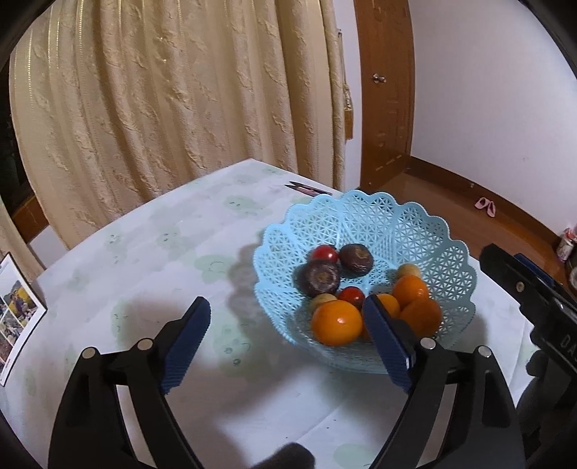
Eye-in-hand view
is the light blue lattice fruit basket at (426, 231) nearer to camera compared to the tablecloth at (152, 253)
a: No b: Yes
b

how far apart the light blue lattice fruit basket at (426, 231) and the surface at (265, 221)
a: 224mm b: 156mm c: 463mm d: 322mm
a

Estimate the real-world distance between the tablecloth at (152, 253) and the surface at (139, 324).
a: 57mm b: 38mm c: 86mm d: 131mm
d

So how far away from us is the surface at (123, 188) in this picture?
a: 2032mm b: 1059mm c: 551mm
c

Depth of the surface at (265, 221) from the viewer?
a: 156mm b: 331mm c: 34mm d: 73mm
b

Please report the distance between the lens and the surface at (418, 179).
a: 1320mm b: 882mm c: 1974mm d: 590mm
c

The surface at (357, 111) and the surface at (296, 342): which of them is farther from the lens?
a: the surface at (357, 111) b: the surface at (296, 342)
a

